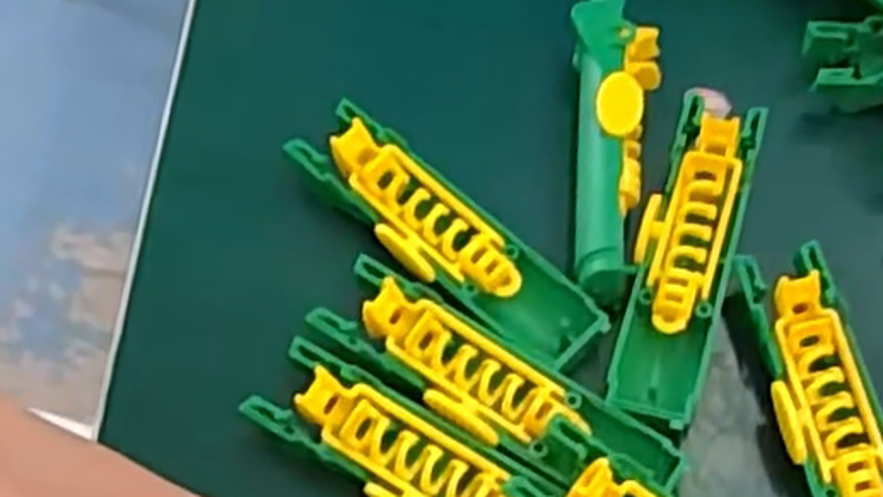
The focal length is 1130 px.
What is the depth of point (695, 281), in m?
0.227
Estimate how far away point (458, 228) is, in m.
0.224
